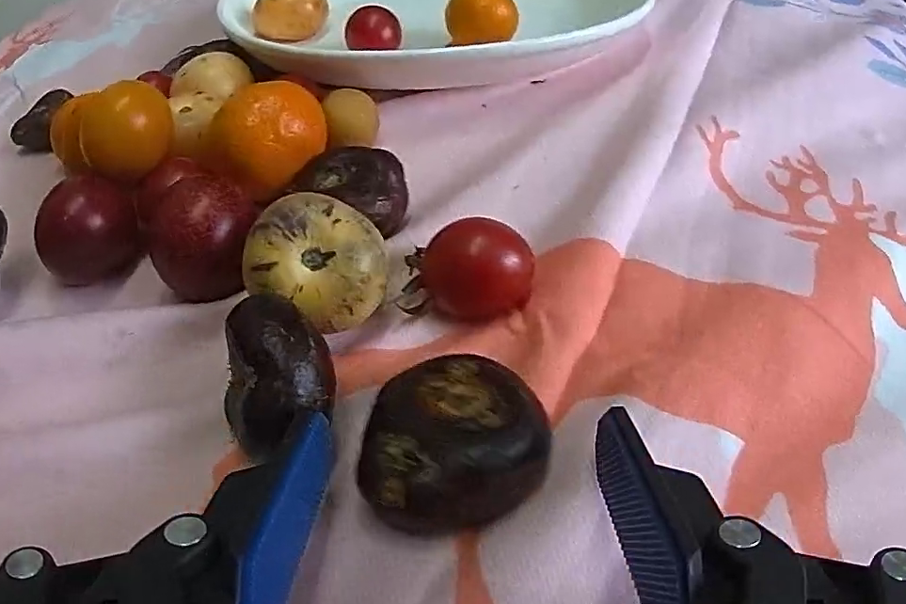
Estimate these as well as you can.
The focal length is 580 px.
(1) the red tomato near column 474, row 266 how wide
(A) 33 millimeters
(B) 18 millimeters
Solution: (A)
